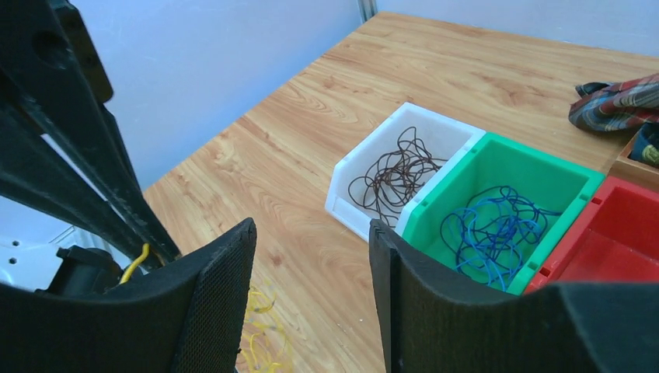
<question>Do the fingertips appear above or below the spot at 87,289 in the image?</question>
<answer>In the image, the fingertips are above the spot at 87,289.</answer>
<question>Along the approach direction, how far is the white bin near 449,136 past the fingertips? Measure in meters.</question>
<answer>Depth-wise, along the approach, the white bin near 449,136 lies in front of the fingers by 0.242 m.</answer>
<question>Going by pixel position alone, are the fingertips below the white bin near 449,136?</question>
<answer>Yes.</answer>
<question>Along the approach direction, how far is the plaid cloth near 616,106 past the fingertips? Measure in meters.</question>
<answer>Depth-wise, along the approach, the plaid cloth near 616,106 lies in front of the fingers by 0.225 m.</answer>
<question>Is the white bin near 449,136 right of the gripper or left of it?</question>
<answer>Aligning the TCP with the white bin near 449,136 requires a shift to the right.</answer>
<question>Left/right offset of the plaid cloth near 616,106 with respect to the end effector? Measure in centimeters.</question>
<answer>The left-right offset of the plaid cloth near 616,106 with respect to the end effector is 32.9 cm to the right.</answer>
